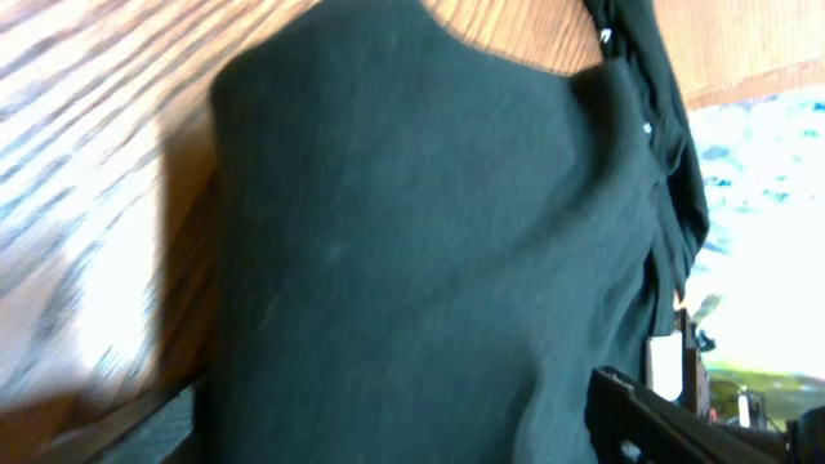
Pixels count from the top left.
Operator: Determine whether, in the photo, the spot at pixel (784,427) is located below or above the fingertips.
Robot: The spot at pixel (784,427) appears below the fingertips in the photo.
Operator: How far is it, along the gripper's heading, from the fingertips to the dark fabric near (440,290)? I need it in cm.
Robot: 1.2 cm.
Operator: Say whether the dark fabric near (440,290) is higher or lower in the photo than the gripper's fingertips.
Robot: In the photo, the dark fabric near (440,290) appears higher than the gripper's fingertips.
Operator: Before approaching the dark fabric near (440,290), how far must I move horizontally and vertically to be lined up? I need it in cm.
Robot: 0.7 cm to the right and 1.6 cm up to line up with the dark fabric near (440,290).
